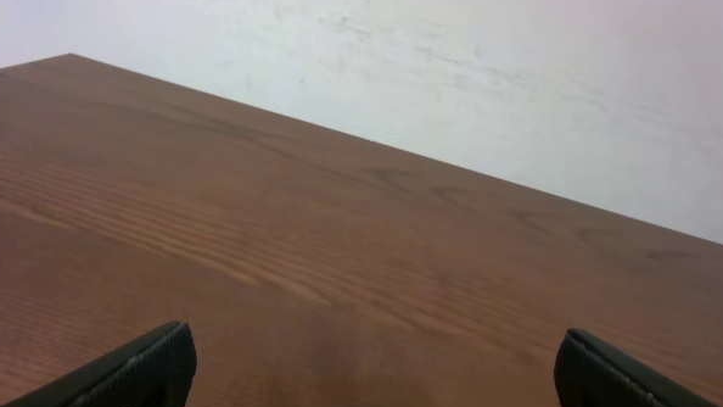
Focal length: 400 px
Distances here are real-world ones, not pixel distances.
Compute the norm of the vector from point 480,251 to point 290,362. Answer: Roughly 25.1 cm.
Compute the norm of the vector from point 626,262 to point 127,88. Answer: Roughly 72.9 cm.
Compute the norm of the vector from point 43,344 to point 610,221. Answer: Roughly 66.7 cm.
